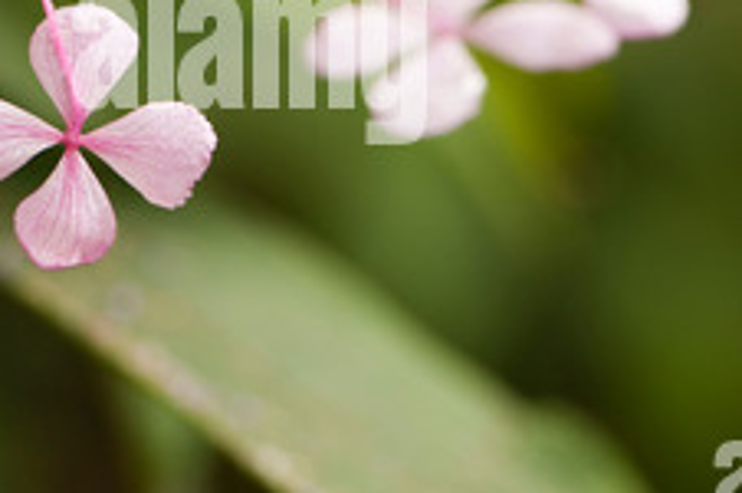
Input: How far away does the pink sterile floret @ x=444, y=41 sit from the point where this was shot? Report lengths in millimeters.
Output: 256 millimeters
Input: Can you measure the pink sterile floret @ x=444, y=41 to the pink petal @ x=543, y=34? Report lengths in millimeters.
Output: 10 millimeters
